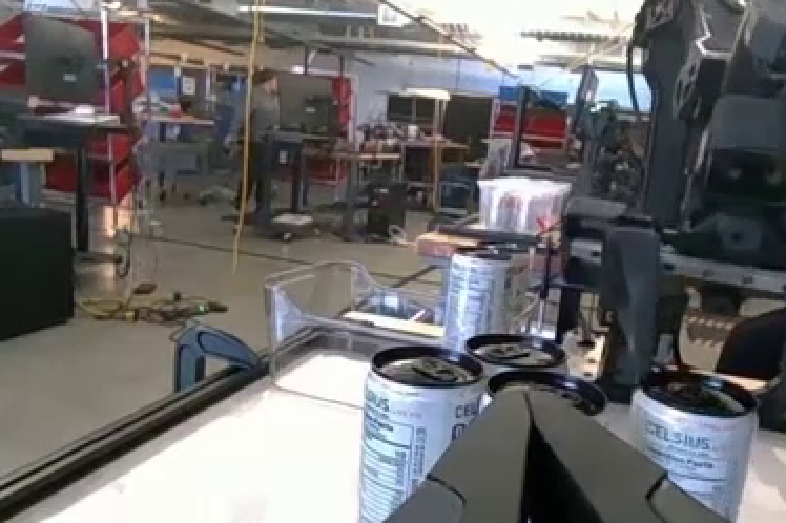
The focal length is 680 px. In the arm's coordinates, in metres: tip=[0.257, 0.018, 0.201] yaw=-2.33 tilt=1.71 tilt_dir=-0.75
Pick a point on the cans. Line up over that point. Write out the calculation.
Cans: pixel (421, 427)
Spot straight below the gripper: below the picture
Offset right in the picture ≈ -0.026 m
Offset up in the picture ≈ 0.187 m
Picture right, in the arm's axes = (cos(yaw), sin(yaw)) = (cos(-2.33), sin(-2.33)) = (-0.688, -0.725)
Picture up, in the arm's axes = (-sin(yaw), cos(yaw)) = (0.725, -0.688)
Move = offset right × picture right + offset up × picture up = -0.026 × (-0.688, -0.725) + 0.187 × (0.725, -0.688) = (0.153, -0.110) m
New position = tip + move = (0.257, 0.018) + (0.153, -0.110) = (0.410, -0.092) m
Distance to move = √(0.153² + (-0.110)²) = 0.188 m
Lined up already (within 0.02 m)? 0.188 ≥ 0.02, so no
